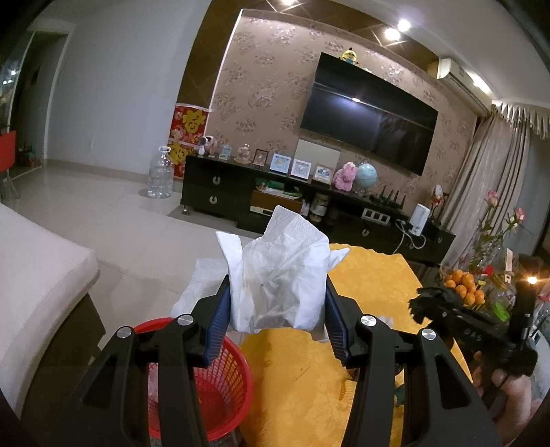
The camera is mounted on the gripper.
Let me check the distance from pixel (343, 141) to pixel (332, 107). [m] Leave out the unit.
0.29
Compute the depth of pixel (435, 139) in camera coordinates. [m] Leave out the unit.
1.55
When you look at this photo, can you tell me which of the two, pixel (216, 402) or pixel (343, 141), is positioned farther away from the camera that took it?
pixel (343, 141)
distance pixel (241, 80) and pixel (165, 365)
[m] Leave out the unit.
1.89
